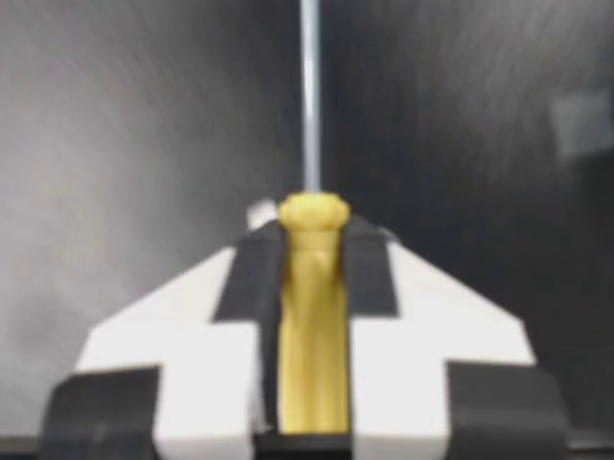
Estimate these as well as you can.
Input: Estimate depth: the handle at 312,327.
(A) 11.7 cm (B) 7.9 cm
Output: A
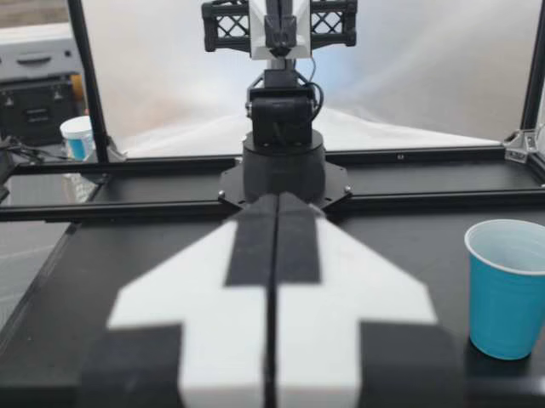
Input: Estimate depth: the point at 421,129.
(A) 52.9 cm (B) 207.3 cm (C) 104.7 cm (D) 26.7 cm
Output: C
